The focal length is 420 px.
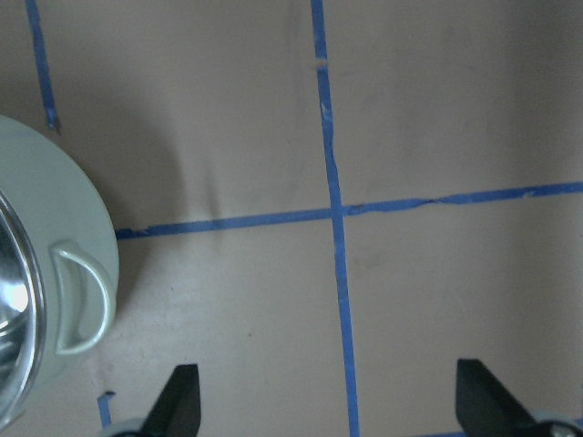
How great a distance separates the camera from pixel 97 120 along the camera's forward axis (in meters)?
0.375

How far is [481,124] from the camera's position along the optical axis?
378 millimetres

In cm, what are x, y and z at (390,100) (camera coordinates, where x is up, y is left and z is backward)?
(10.4, -8.5, -37.4)

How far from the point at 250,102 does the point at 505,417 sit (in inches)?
12.56

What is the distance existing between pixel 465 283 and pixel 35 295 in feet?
1.152

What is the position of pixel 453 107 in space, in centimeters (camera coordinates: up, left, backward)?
(9.8, -14.1, -37.5)

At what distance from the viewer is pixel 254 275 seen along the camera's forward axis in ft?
1.306

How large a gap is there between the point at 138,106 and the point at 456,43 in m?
0.284

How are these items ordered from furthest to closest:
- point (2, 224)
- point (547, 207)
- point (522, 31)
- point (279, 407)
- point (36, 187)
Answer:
1. point (279, 407)
2. point (547, 207)
3. point (522, 31)
4. point (36, 187)
5. point (2, 224)

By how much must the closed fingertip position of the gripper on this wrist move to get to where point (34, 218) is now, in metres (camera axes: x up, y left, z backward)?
(0.057, 0.175, -0.106)

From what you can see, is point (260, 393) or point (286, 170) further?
point (260, 393)

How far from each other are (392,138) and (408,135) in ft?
0.049

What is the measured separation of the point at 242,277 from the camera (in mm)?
398

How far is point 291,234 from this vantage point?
392 millimetres

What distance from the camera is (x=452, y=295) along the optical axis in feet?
1.320

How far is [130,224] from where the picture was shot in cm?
38.9

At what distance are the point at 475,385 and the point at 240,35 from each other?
1.084ft

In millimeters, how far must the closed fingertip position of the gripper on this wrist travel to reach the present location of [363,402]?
293

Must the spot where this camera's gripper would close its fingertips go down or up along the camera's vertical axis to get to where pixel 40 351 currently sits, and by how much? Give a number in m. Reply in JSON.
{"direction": "down", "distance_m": 0.026}

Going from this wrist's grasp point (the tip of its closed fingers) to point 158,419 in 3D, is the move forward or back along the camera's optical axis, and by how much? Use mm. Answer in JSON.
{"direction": "back", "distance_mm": 48}

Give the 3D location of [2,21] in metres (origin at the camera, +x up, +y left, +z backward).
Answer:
(0.170, 0.251, -0.361)

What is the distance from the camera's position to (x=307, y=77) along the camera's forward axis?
371mm

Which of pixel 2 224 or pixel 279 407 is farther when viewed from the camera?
pixel 279 407

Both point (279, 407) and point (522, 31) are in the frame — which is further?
point (279, 407)

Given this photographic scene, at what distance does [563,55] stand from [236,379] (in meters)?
0.422

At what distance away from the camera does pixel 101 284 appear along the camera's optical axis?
0.881 feet

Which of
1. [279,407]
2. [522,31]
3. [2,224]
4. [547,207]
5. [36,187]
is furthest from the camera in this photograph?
[279,407]
